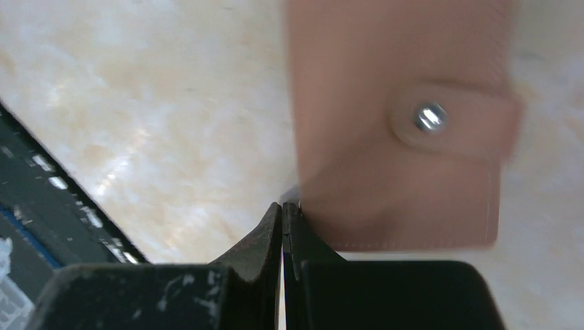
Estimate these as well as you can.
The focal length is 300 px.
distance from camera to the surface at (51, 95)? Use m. Roughly 0.174 metres.
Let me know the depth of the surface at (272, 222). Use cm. About 11.1 centimetres from the camera.
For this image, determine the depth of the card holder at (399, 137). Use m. It's roughly 0.124 metres from the lens.
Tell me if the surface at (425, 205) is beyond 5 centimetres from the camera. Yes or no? Yes.
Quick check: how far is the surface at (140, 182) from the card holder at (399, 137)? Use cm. 14.6 centimetres or so.
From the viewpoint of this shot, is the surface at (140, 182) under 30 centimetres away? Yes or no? Yes.
